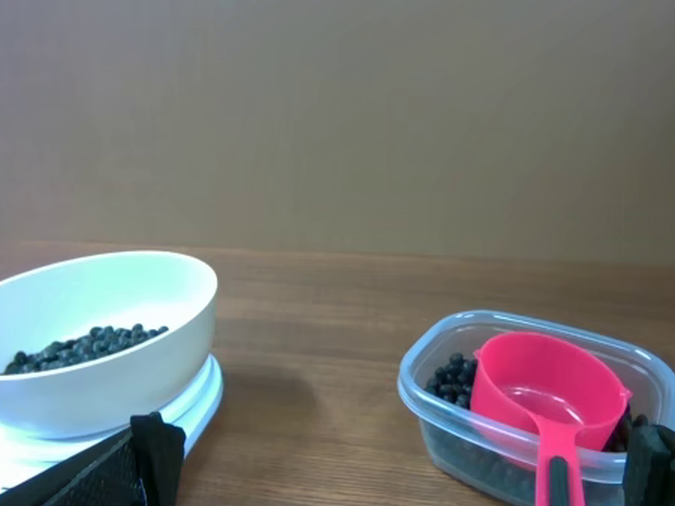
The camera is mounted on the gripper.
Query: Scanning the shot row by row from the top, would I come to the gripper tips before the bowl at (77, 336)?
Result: no
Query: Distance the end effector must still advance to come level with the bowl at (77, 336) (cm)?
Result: 24.9cm
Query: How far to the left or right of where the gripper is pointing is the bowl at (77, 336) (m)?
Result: 0.259m left
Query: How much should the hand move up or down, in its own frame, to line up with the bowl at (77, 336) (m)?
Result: 0.135m down
